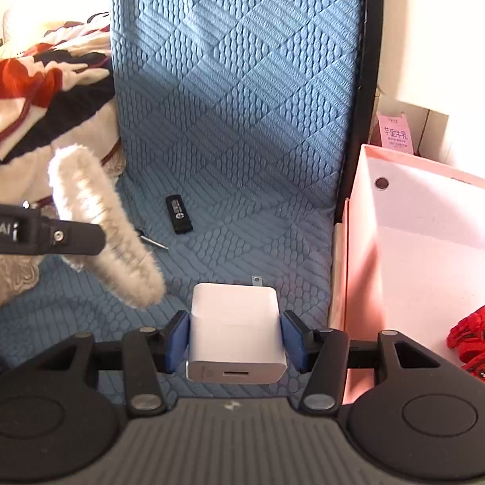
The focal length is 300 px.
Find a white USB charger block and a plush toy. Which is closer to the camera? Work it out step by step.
White USB charger block: at (236, 345), depth ≈ 11.5 cm
Plush toy: at (475, 336), depth ≈ 20.1 cm
Compare the depths: 11.5 < 20.1
Closer to the camera: white USB charger block
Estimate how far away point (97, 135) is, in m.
0.389
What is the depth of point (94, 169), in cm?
16.3
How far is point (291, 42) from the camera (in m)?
0.286
